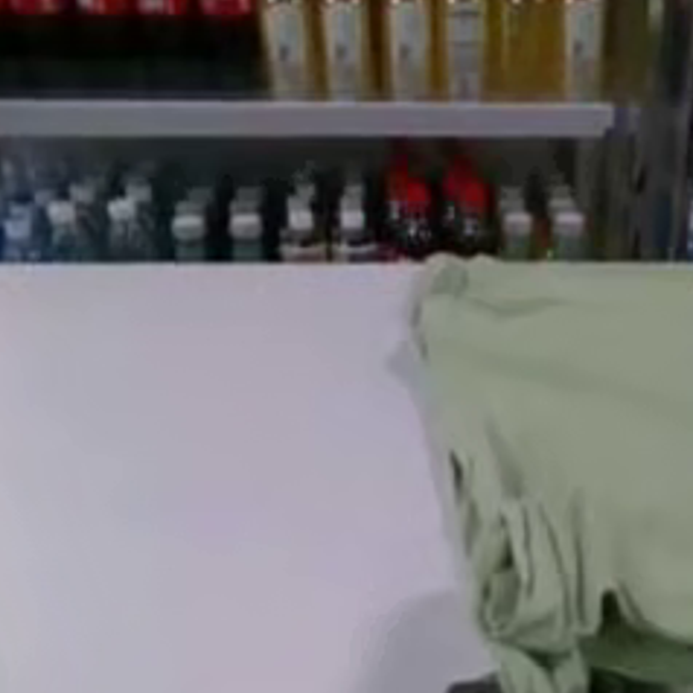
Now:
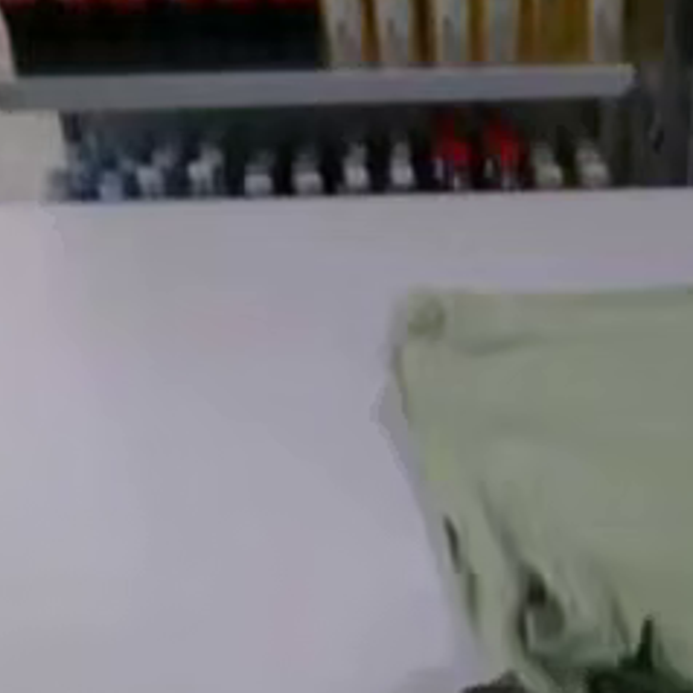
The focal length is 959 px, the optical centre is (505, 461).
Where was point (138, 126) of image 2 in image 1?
[57, 156]
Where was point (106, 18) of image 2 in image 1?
[13, 33]
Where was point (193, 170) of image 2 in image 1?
[114, 207]
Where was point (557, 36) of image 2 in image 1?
[529, 69]
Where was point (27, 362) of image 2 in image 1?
out of view
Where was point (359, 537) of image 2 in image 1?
out of view
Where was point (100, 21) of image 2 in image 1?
[6, 37]
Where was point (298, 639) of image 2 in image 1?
out of view
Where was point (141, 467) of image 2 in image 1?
out of view
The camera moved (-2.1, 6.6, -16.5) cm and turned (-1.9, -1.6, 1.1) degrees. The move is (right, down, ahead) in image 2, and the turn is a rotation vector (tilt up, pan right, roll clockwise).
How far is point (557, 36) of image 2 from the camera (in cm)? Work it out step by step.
Match in image 1: (529, 69)
Lens distortion: small
Corrected for the turn = (529, 69) rotated by (1.9, 1.6, -1.1) degrees = (548, 30)
Shift in x = 548 - 557 = -9 px, too small to triangulate
Depth ≈ 135.8 cm
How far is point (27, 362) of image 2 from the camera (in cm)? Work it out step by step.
Match in image 1: out of view, so can't triangulate
Depth ≈ 44.4 cm
